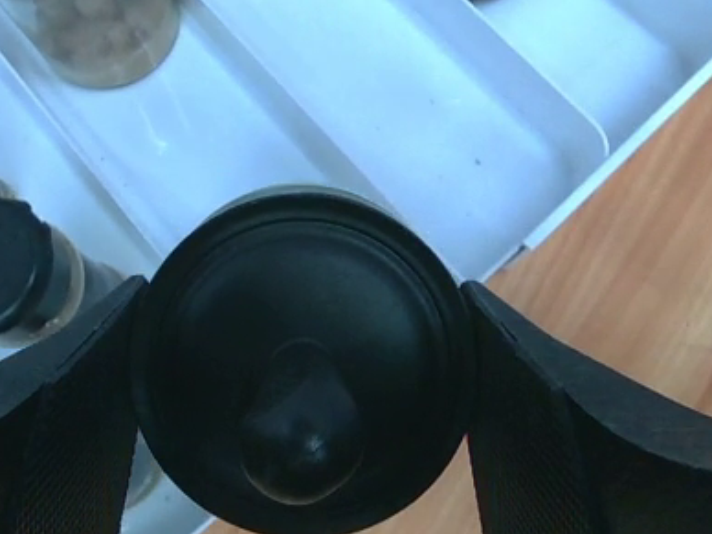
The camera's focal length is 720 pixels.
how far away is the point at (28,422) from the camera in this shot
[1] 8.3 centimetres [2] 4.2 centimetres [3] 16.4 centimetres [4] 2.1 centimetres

1

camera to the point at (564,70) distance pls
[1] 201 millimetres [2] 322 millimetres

2

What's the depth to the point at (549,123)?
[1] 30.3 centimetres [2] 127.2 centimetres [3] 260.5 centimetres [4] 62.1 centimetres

1

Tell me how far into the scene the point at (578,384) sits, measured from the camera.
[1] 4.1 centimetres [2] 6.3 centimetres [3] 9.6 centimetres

3

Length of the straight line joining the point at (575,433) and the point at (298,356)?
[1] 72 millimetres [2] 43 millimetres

2

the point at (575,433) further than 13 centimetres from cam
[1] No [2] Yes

1

